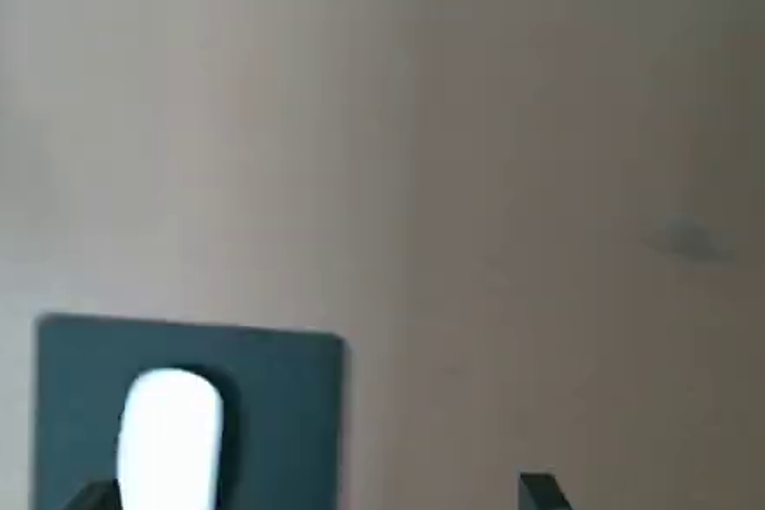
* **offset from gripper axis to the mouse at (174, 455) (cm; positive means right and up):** -11, -11
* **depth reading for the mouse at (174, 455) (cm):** 42
